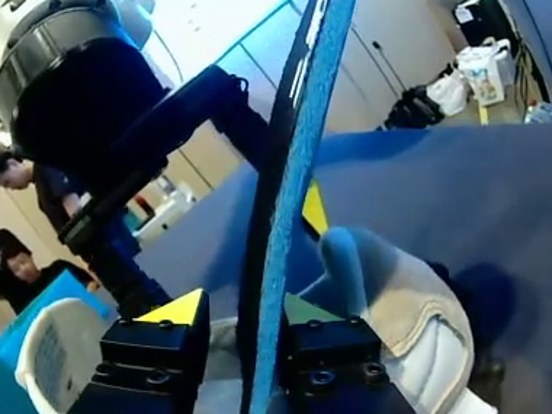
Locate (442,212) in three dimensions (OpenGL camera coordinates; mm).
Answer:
(146, -8, -241)

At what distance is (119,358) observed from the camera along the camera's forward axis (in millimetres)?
73

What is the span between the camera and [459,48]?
2153mm

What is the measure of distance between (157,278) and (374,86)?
217.5 centimetres

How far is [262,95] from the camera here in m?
2.030

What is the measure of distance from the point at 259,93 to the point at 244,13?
68.6 centimetres

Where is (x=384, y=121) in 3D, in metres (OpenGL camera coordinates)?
(0.875, 0.658, -2.276)

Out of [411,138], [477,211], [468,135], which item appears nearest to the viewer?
[477,211]

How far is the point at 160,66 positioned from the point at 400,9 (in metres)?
1.954

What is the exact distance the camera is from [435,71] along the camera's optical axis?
7.291 feet

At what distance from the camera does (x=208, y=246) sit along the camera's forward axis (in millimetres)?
565

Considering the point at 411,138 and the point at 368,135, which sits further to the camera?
the point at 368,135

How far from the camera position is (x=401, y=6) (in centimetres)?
199.6

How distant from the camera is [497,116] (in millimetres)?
1461

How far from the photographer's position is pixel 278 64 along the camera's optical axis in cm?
197.6

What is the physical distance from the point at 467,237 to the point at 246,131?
0.179 m

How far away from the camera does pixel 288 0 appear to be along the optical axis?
129.4cm

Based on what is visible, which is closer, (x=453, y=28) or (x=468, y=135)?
(x=468, y=135)

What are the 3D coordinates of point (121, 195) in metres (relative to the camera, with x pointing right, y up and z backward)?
(-0.083, 0.005, -0.150)

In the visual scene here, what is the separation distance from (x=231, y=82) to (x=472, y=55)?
2.192 meters

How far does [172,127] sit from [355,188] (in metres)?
0.283

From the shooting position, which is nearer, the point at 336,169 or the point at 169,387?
the point at 169,387

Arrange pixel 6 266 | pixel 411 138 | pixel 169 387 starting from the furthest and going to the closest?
pixel 6 266, pixel 411 138, pixel 169 387
